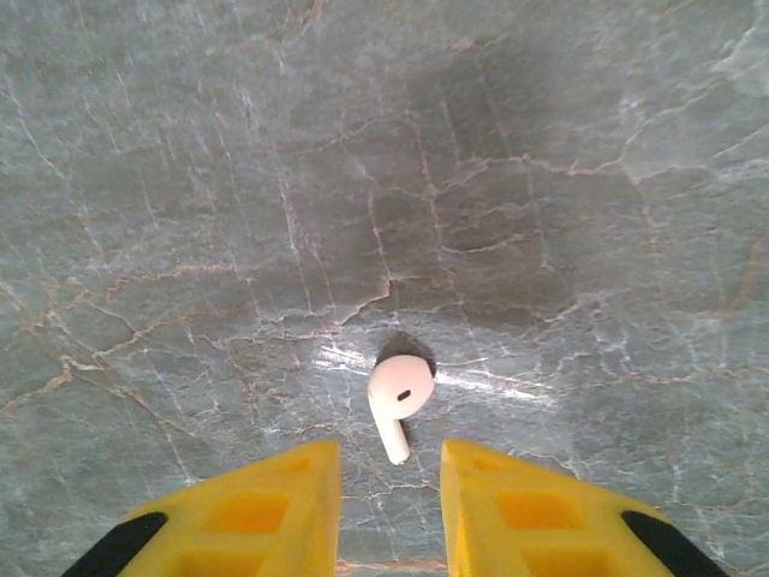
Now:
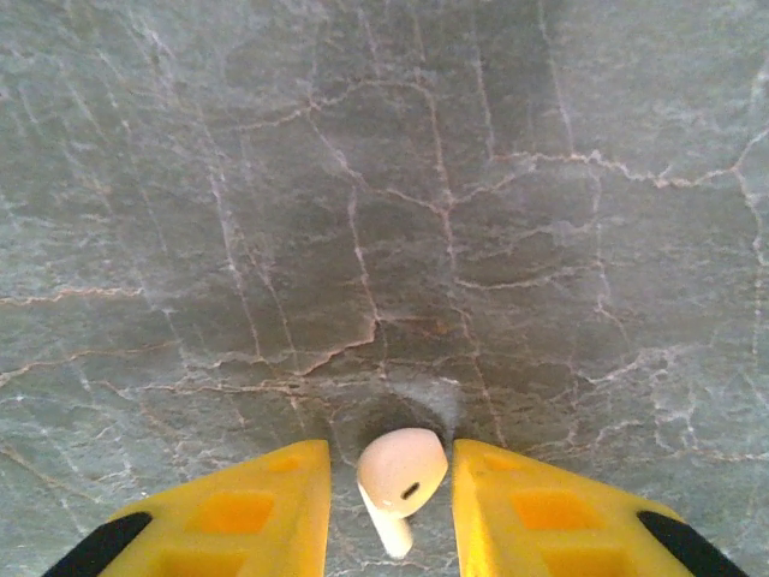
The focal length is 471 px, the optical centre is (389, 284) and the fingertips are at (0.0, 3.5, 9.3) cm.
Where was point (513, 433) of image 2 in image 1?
[494, 365]
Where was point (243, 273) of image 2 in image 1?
[299, 250]
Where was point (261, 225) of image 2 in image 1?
[311, 216]
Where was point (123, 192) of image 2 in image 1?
[224, 199]
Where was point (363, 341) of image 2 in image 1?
[382, 296]
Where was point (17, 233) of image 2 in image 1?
[156, 230]
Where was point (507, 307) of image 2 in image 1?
[480, 266]
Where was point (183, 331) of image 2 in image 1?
[259, 294]
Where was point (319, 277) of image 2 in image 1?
[350, 250]
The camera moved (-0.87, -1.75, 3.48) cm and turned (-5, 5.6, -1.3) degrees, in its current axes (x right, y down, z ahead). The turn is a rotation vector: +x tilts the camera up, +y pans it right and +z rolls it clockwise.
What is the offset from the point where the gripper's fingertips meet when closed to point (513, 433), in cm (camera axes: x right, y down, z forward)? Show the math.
Same point in image 1: (494, 365)
Lens distortion: small
Without the rotation = (494, 365) rotated by (5, -5.6, 1.3) degrees = (444, 324)
Shift in y = 324 - 433 = -109 px
Pixels from centre = 324 - 284 = 40 px
Depth = (focal length * move down - pixels from centre * move ahead) / shift = (471 * (-1.75) - 40 * 3.48) / (-109) = (-824.25 - 139.2) / (-109) = -963.45 / (-109) = 8.8 cm
Right of the camera = (x - centre x) * depth / focal length = (513 - 389) * 8.8 / 471 = 2.3 cm
Down from the camera = (y - centre y) * depth / focal length = (433 - 284) * 8.8 / 471 = 2.8 cm
Offset = (right, down, depth) - fingertips = (2.3, 2.8, 8.8) - (0.0, 3.5, 9.3) = (2.3, -0.7, -0.5) cm
Would closing now pinch that exact spot? maybe
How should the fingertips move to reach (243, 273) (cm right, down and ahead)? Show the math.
Same point in image 1: (299, 250)
Lens distortion: small
Without the rotation = (299, 250) rotated by (5, -5.6, 1.3) degrees = (250, 204)
Shift in y = 204 - 273 = -69 px
Pixels from centre = 204 - 284 = -80 px
Depth = (focal length * move down - pixels from centre * move ahead) / shift = (471 * (-1.75) - (-80) * 3.48) / (-69) = (-824.25 - (-278.4)) / (-69) = -545.85 / (-69) = 7.9 cm
Right of the camera = (x - centre x) * depth / focal length = (243 - 389) * 7.9 / 471 = -2.4 cm
Down from the camera = (y - centre y) * depth / focal length = (273 - 284) * 7.9 / 471 = -0.2 cm
Offset = (right, down, depth) - fingertips = (-2.4, -0.2, 7.9) - (0.0, 3.5, 9.3) = (-2.4, -3.7, -1.4) cm
Would closing now pinch that exact spot? no
